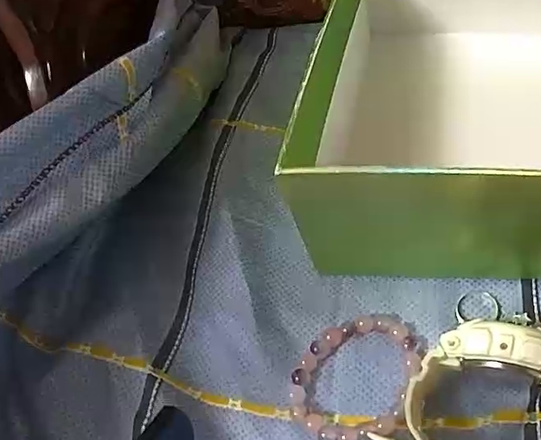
> How far does the white watch at (494, 395) lie from the point of view of this shot? Answer in m.
0.172 metres.
> Now determine: the surface at (182, 421) or the surface at (268, 190), which is farther from the camera?
The surface at (268, 190).
> Please determine how far apart the white watch at (494, 395) and the surface at (182, 421) are. Answer in m.
0.130 metres.
> From this vantage point, how far off is the surface at (374, 238)? Answer in m.
0.199 metres.
